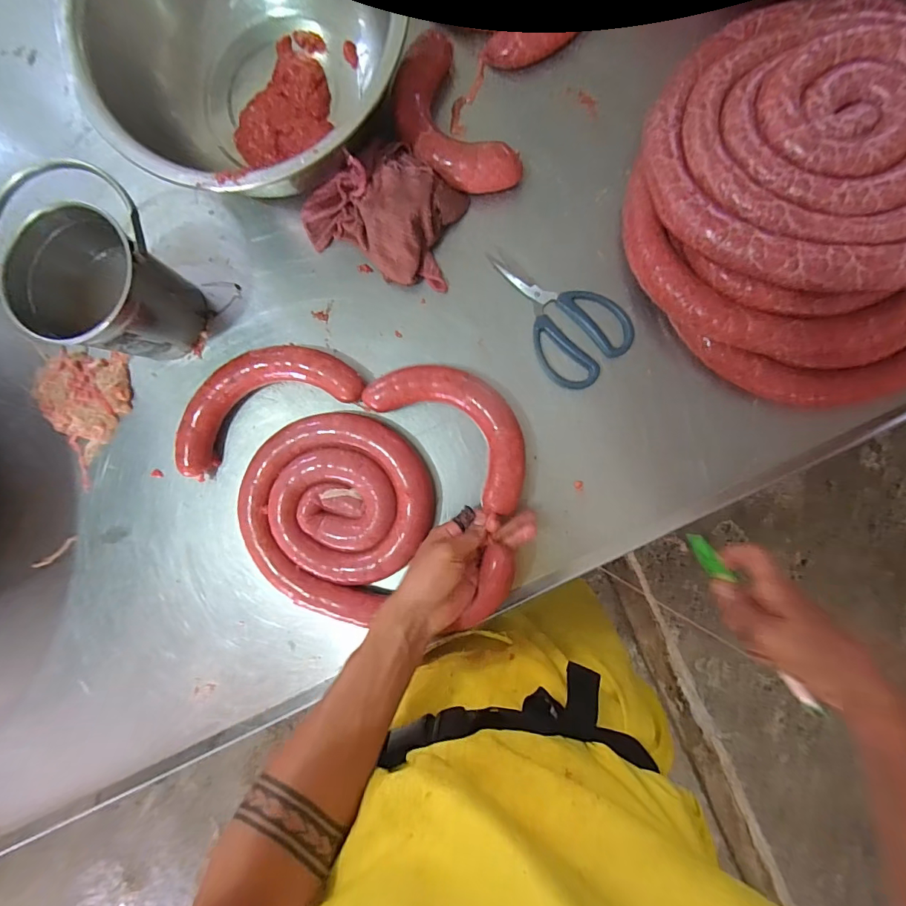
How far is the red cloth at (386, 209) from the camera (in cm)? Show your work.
Opposite edges: (301, 218), (446, 282)
Physical size: about 17.9 cm
Apparent size = sqrt((446 - 301)^2 + (282 - 218)^2) = 158 px
Focal length: about 450 px
Distance = focal length * physical size / apparent size = 450 * 17.9 / 158 = 51.0 cm
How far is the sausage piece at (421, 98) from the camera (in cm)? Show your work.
Opposite edges: (419, 36), (510, 190)
Physical size: about 20.2 cm
Apparent size = sqrt((510 - 419)^2 + (190 - 36)^2) = 179 px
Distance = focal length * physical size / apparent size = 450 * 20.2 / 179 = 50.8 cm
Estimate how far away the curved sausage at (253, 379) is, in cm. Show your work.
Opposite edges: (175, 465), (357, 372)
Physical size: about 24.1 cm
Apparent size = sqrt((357 - 175)^2 + (465 - 372)^2) = 204 px
Distance = focal length * physical size / apparent size = 450 * 24.1 / 204 = 53.2 cm
